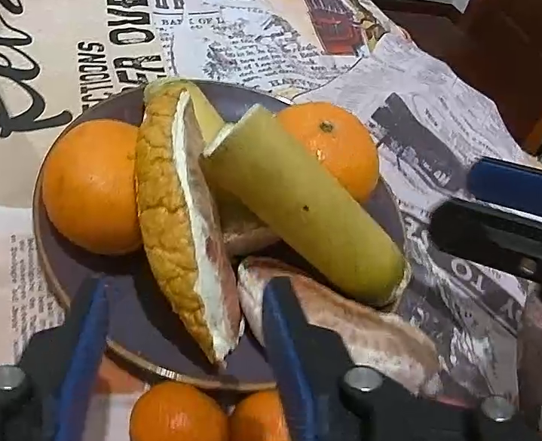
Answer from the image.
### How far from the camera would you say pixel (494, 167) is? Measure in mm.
181 millimeters.

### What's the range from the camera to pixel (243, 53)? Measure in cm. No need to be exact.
39 centimeters.

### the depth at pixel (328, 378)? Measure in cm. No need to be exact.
9 centimeters.

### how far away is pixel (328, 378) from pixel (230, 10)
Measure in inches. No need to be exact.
17 inches.

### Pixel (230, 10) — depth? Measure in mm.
440 millimeters.

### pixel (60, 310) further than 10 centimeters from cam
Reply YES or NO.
YES.

